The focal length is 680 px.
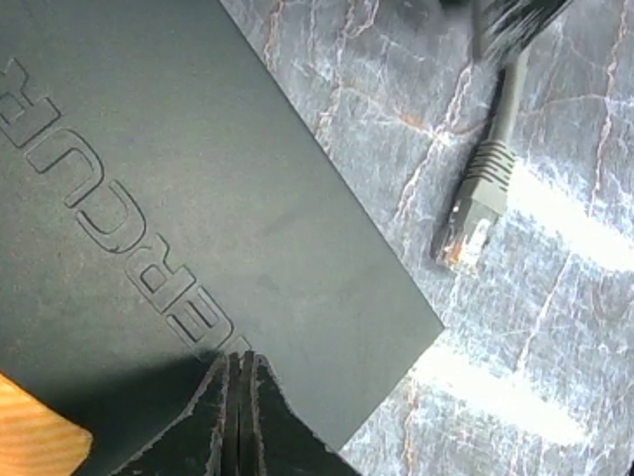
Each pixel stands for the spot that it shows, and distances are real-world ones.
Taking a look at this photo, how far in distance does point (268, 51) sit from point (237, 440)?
0.119 m

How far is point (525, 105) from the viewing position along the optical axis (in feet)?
0.780

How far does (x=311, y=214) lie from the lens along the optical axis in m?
0.162

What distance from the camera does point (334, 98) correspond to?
0.649 ft

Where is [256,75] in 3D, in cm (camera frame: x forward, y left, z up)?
(15.4, 1.4, 3.6)

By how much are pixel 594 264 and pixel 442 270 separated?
72mm

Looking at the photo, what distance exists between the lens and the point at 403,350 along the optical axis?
0.176m

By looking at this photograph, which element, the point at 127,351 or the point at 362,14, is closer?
the point at 127,351

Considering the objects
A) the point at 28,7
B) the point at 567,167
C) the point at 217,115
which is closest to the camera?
the point at 28,7

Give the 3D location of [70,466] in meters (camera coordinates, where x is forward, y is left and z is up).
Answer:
(0.130, 0.050, -0.046)

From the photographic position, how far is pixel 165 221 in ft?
0.468

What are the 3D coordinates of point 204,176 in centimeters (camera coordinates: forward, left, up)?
(14.7, 2.5, 1.3)

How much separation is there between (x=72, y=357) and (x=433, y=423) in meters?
0.124

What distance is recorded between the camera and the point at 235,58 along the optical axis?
0.497 ft

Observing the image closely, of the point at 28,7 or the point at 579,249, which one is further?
the point at 579,249

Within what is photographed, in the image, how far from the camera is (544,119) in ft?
0.796

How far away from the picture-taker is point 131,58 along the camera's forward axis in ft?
0.457

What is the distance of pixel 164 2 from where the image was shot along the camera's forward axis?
5.63 inches

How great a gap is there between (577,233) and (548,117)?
43mm

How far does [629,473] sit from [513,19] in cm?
18.3

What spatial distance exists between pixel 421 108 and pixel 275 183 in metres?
0.076

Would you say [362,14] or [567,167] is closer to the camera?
[362,14]

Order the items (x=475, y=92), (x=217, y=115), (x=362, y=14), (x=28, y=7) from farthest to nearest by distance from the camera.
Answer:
(x=475, y=92)
(x=362, y=14)
(x=217, y=115)
(x=28, y=7)
